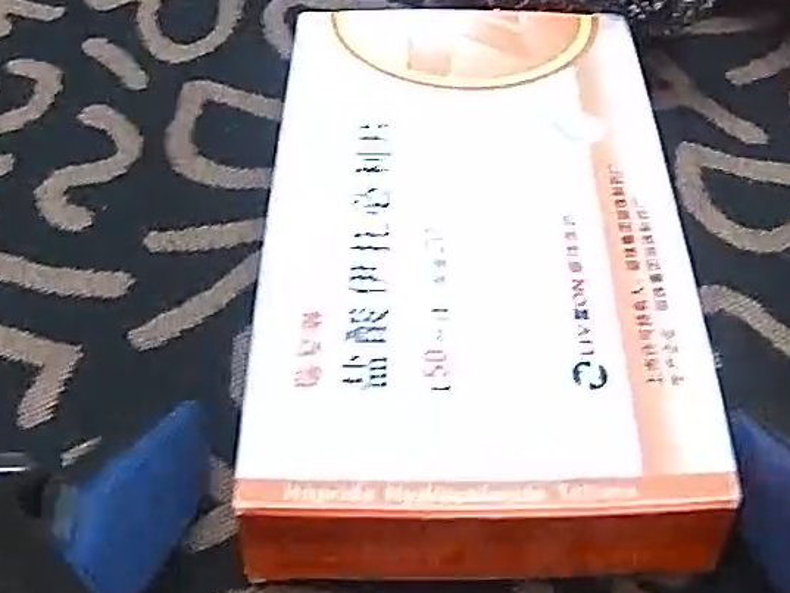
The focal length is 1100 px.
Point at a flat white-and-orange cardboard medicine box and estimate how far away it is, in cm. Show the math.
Location: (480, 287)
Opposite edges: (256, 297), (697, 292)
Size in pixels = √((697 - 256)² + (297 - 292)²) = 441 px
Physical size ≈ 6.1 cm
Distance = focal length × physical size / size in pixels = 1100 × 6.1 / 441 = 15.2 cm
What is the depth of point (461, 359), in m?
0.141
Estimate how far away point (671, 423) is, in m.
0.134
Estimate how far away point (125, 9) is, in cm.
25.1
